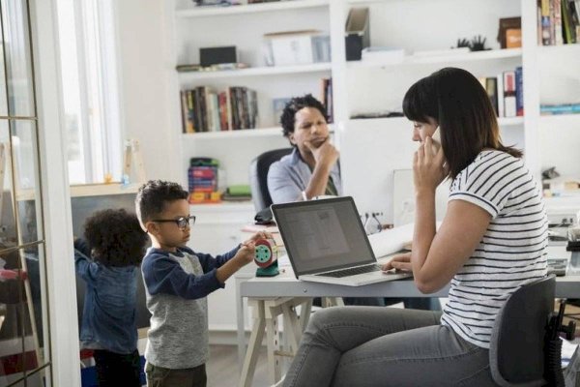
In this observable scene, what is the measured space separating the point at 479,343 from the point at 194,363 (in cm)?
107

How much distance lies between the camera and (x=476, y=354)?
207 centimetres

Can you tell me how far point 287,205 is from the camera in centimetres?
259

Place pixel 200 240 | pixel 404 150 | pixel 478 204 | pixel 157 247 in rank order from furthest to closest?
1. pixel 200 240
2. pixel 404 150
3. pixel 157 247
4. pixel 478 204

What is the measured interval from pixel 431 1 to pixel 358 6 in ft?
1.38

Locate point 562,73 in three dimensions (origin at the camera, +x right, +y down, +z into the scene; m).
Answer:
(1.50, -0.66, 4.89)

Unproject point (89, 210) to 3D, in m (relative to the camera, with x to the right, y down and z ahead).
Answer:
(-0.86, 0.07, 3.82)

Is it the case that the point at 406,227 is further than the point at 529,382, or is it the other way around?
the point at 406,227

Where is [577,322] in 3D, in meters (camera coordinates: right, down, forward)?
(1.13, 0.51, 3.49)

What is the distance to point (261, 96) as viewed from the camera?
5.38 meters

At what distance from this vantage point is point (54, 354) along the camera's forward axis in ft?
10.1

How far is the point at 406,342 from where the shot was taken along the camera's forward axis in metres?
2.17

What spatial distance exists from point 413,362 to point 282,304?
951mm

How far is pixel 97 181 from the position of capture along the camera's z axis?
468 centimetres

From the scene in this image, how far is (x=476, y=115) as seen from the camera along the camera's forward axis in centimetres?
215

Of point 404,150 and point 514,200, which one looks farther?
point 404,150

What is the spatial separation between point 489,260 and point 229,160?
3.51 m

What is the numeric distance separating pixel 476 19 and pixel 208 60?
1.56m

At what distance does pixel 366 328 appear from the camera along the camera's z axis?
7.55 ft

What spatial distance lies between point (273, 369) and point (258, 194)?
1.23m

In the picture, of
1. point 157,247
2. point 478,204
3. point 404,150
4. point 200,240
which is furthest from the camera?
point 200,240

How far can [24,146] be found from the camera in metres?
2.94

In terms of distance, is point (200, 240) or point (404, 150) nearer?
point (404, 150)
